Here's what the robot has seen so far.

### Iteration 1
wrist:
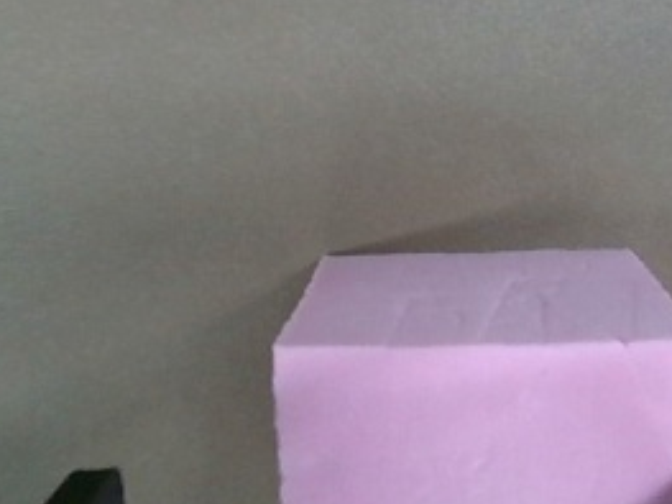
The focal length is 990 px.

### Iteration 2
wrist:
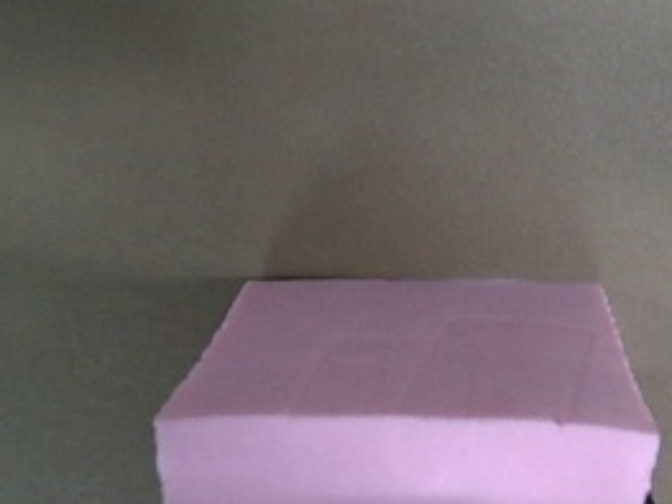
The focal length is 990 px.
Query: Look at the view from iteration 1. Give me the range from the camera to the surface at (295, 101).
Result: 196 millimetres
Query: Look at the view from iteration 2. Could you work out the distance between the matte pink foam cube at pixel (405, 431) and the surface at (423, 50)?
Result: 69 millimetres
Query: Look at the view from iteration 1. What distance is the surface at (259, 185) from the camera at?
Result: 200 millimetres
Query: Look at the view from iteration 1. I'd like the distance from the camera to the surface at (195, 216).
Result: 202 millimetres
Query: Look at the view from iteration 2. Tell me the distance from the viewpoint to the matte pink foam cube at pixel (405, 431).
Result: 122 millimetres
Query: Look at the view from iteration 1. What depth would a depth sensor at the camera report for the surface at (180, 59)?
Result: 196 millimetres
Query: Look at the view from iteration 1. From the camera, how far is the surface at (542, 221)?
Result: 196 millimetres
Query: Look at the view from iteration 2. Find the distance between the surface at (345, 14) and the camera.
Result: 164 millimetres
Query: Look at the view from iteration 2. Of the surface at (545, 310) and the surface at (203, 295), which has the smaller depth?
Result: the surface at (545, 310)
